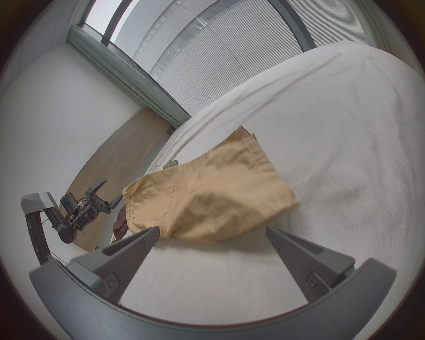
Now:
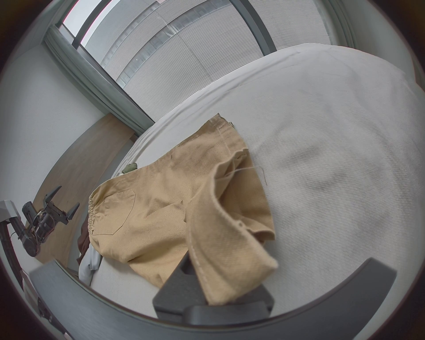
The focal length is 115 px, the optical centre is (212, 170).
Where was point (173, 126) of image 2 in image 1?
[214, 126]
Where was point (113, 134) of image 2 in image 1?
[150, 127]
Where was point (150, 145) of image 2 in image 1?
[190, 143]
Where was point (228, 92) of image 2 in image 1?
[272, 95]
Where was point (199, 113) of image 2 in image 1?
[242, 117]
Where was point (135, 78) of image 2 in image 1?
[168, 71]
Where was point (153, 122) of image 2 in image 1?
[189, 117]
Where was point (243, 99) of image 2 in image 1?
[291, 109]
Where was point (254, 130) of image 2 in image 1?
[306, 154]
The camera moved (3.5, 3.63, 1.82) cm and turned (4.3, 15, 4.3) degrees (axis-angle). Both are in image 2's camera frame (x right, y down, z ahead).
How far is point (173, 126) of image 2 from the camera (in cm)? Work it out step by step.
Match in image 1: (214, 126)
Lens distortion: small
Without the rotation = (214, 126) rotated by (-4.3, -15, -4.3) degrees = (181, 135)
Shift in y = 135 - 126 = 9 px, too small to triangulate
Depth by eye ≈ 44.5 cm
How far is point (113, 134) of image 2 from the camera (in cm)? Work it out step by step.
Match in image 1: (150, 127)
Lens distortion: too large to triangulate
Depth by eye ≈ 92.2 cm
